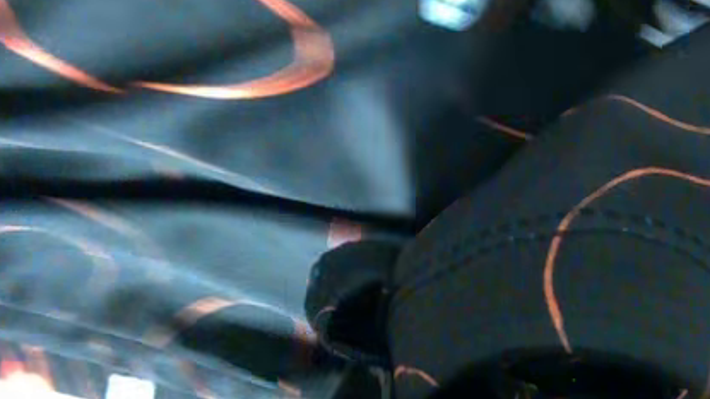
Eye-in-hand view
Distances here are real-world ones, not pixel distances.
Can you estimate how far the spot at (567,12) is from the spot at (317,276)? Looks like 9.0 centimeters.
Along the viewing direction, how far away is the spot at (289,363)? Its depth is about 16.7 centimeters.
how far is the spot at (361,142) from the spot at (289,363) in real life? Estimated: 7.1 centimeters.
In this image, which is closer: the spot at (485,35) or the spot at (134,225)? The spot at (485,35) is nearer.
